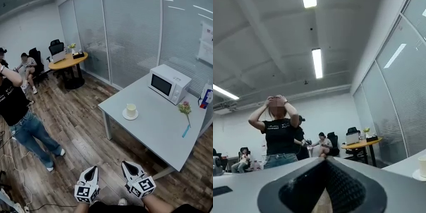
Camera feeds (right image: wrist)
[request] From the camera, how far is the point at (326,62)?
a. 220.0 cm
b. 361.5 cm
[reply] b.
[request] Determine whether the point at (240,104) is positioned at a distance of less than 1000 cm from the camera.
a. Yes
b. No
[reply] a.
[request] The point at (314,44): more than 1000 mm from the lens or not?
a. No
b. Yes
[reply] b.
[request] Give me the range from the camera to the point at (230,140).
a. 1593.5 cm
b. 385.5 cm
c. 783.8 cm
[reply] b.
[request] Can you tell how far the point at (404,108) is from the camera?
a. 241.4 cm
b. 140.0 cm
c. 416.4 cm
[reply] b.
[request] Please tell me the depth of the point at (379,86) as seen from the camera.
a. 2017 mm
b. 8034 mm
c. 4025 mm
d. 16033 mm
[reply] a.
